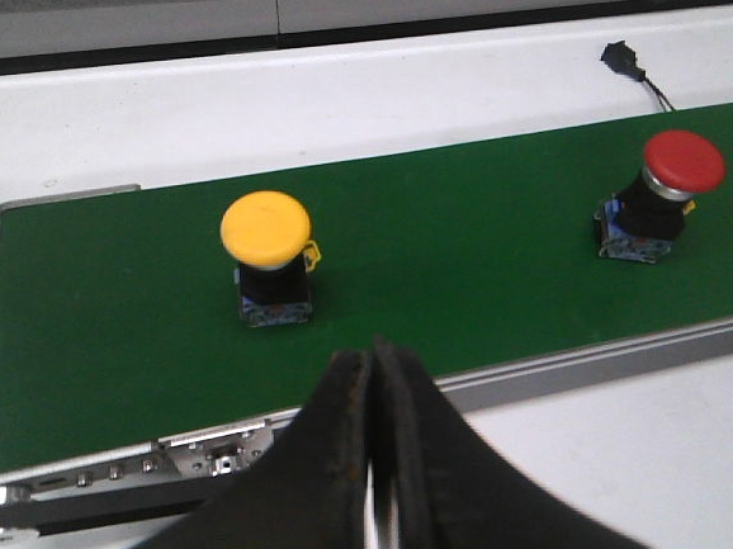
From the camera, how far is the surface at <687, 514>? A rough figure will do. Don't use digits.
thirty-six centimetres
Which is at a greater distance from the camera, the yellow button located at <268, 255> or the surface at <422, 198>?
the surface at <422, 198>
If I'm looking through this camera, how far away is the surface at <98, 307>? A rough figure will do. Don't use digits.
thirty-two centimetres
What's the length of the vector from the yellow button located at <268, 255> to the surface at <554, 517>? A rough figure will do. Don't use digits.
twenty-one centimetres
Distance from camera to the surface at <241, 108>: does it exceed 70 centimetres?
no
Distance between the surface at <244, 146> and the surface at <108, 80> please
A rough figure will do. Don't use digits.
thirteen centimetres
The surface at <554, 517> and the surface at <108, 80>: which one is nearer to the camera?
the surface at <554, 517>
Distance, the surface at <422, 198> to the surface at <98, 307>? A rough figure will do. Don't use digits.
nineteen centimetres
